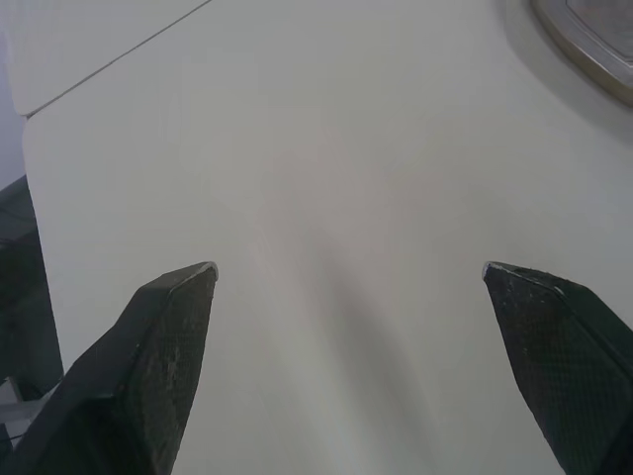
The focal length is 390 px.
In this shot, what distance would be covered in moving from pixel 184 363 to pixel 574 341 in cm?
7.1

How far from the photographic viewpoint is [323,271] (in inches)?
7.30

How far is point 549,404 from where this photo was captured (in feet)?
0.243

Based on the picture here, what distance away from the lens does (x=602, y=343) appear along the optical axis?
6.1 cm

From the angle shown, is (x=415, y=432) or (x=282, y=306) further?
(x=282, y=306)

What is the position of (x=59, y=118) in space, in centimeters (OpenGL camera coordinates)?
(-18.8, 8.6, -27.2)

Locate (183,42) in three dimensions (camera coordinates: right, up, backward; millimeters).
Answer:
(-96, 134, -261)

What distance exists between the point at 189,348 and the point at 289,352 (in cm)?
10.3

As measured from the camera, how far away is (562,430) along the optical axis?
7.0 centimetres

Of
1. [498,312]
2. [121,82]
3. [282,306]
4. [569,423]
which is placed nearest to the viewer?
[569,423]

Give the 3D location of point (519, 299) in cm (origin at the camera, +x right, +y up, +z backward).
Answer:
(4.3, -1.3, -8.5)

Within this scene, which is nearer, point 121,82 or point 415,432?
point 415,432

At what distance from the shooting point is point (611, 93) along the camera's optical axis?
0.174 meters

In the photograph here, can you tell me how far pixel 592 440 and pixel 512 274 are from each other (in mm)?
35

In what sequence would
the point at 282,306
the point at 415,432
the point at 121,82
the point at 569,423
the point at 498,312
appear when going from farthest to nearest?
the point at 121,82 > the point at 282,306 > the point at 415,432 > the point at 498,312 > the point at 569,423

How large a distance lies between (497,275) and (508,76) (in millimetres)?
141

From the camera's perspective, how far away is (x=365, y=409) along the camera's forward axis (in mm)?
163

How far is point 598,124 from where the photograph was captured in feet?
0.573

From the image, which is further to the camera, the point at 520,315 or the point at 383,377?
the point at 383,377

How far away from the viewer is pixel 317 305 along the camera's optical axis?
0.181 metres

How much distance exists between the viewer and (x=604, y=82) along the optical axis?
173 millimetres

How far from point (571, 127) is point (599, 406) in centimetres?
15.6

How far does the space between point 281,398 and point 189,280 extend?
11.0 cm
